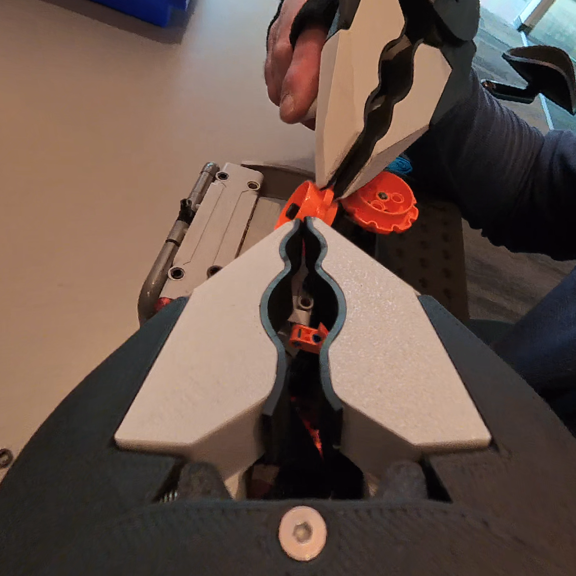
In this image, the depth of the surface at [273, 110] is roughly 393 millimetres.
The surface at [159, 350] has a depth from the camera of 83 millimetres.
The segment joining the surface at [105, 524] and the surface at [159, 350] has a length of 34 millimetres.
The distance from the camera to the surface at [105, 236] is 267 millimetres.
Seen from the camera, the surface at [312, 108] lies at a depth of 183 millimetres.
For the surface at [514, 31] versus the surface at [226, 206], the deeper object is the surface at [514, 31].
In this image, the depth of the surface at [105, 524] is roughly 53 millimetres.
